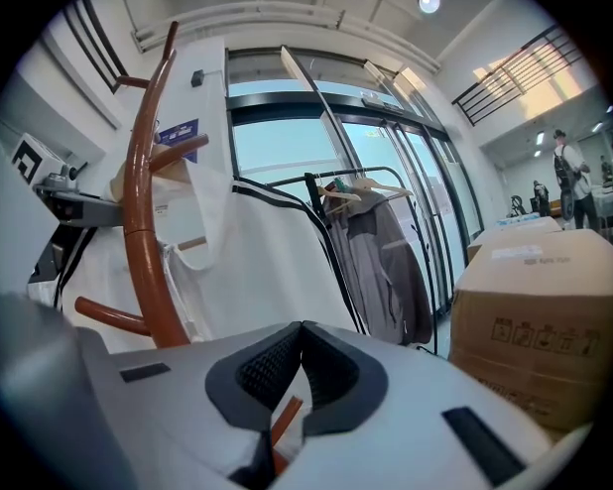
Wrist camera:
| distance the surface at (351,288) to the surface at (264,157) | 116.4 cm |
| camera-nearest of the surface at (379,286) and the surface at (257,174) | the surface at (379,286) |
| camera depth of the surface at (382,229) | 56.9 cm |
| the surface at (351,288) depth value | 75.8 cm |
